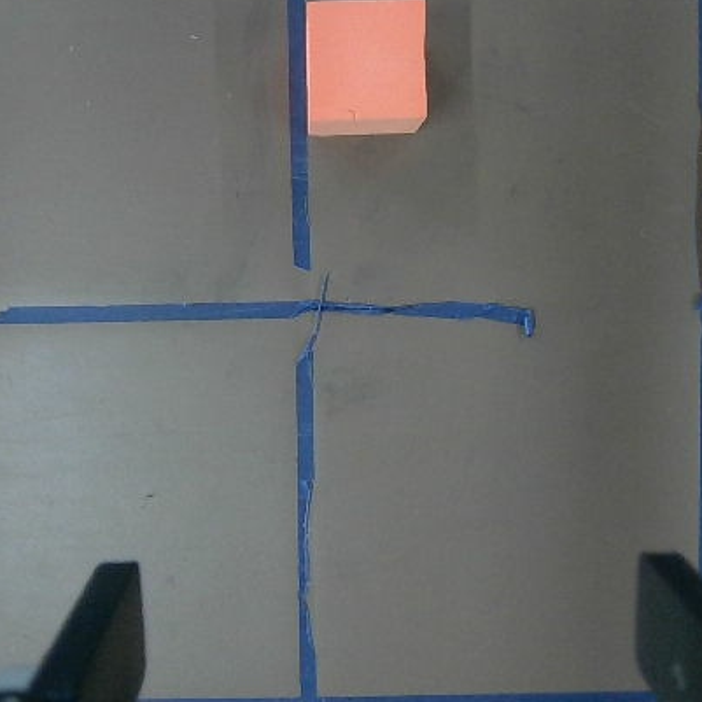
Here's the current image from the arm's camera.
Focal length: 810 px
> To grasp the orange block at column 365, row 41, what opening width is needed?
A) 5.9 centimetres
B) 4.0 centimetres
A) 5.9 centimetres
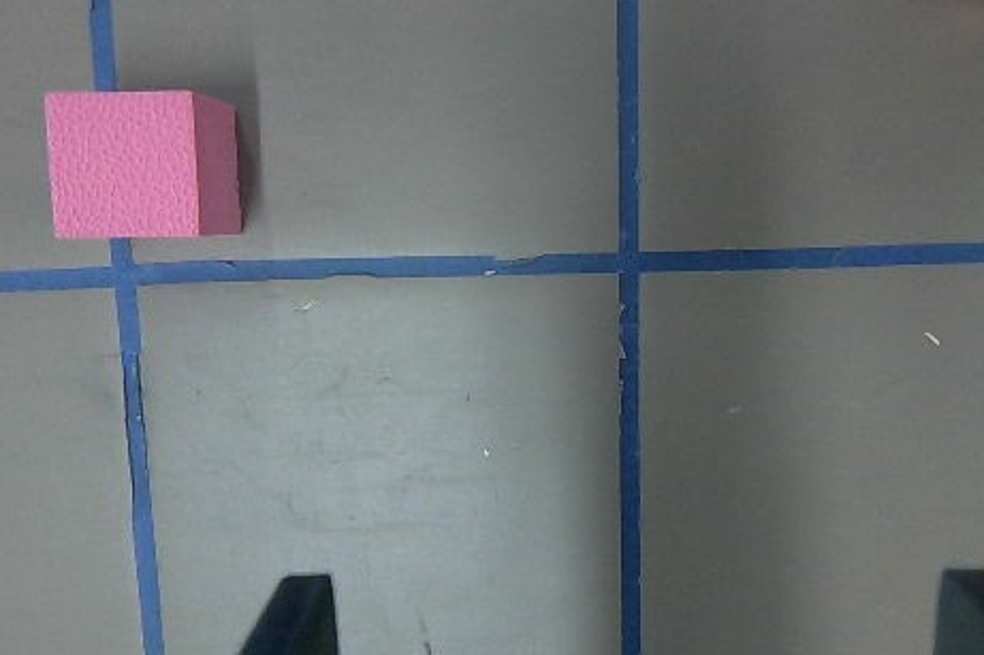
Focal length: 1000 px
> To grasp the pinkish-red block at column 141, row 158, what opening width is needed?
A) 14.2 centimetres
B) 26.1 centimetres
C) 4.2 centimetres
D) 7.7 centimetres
D) 7.7 centimetres
